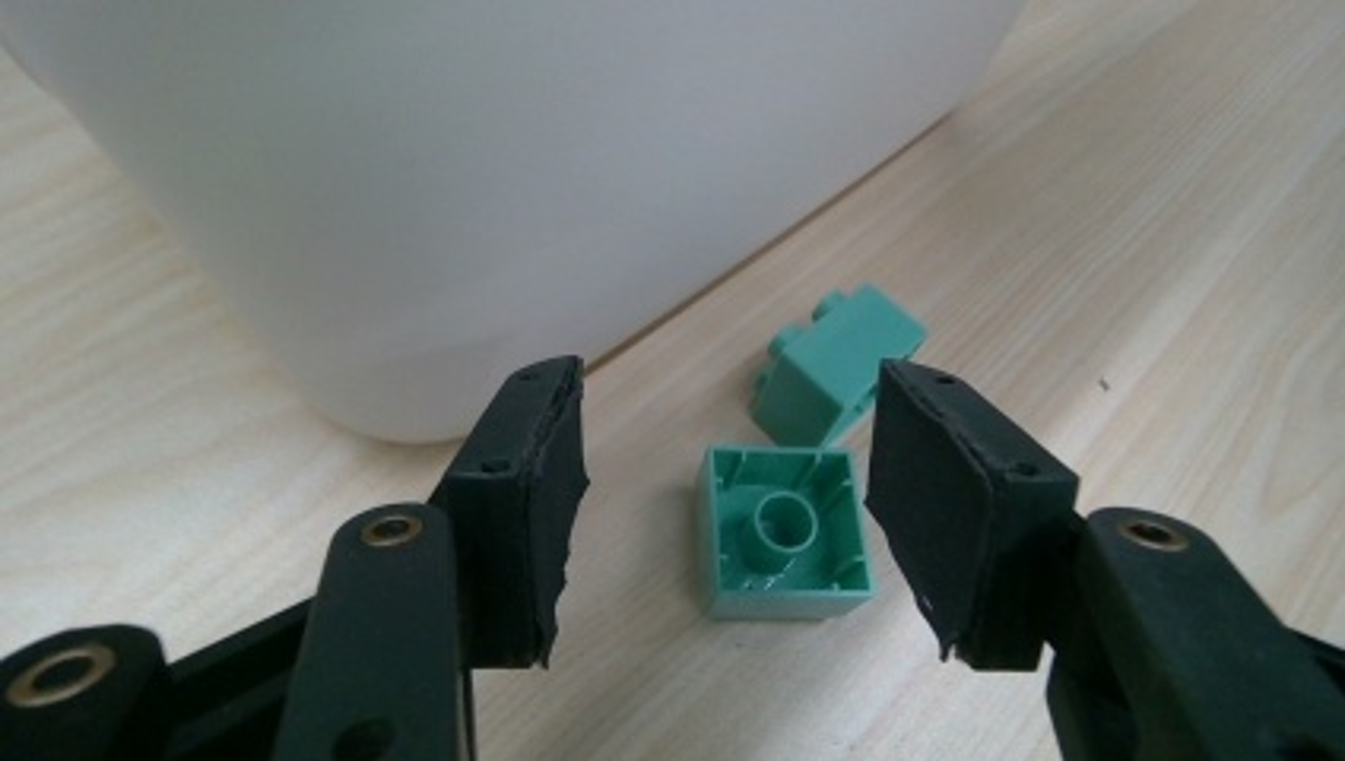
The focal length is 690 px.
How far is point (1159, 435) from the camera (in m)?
0.187
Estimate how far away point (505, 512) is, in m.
0.075
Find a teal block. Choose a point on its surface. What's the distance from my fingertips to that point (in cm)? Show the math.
Where the fingertips would meet: at (734, 419), depth ≈ 11.2 cm
Teal block: at (781, 531), depth ≈ 14.7 cm
Forward = object depth - fingertip depth = 14.7 - 11.2 = 3.5 cm
Right of the fingertips ≈ 1.3 cm
Down from the fingertips ≈ 2.6 cm
Total distance = √(forward² + right² + down²) = √(3.5² + 1.3² + 2.6²) = 4.5 cm
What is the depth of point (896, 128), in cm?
20.1
